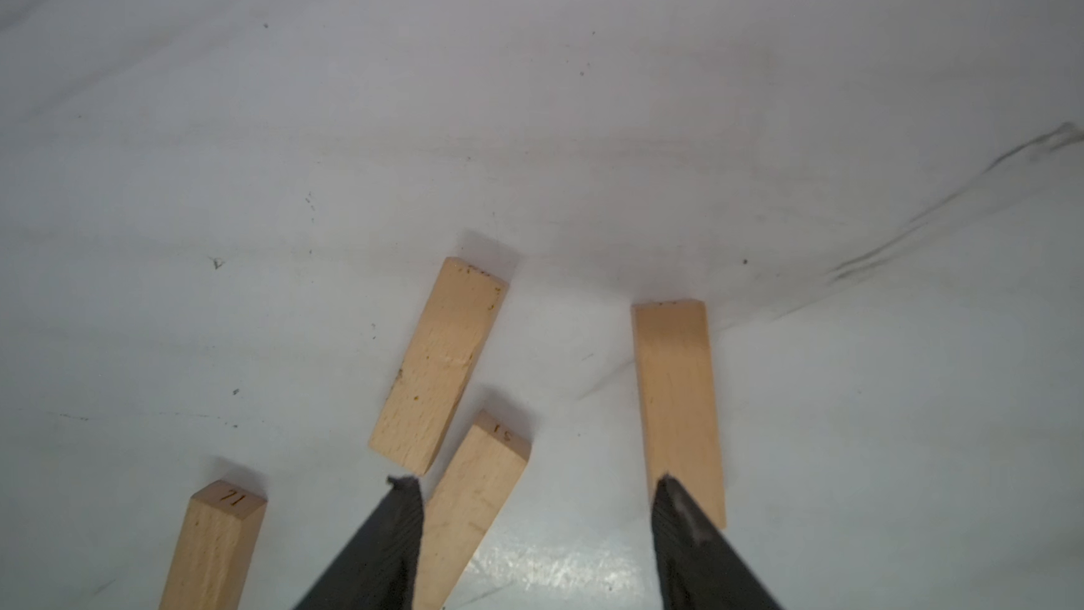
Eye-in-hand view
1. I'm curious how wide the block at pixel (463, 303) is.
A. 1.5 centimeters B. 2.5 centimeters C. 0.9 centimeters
B
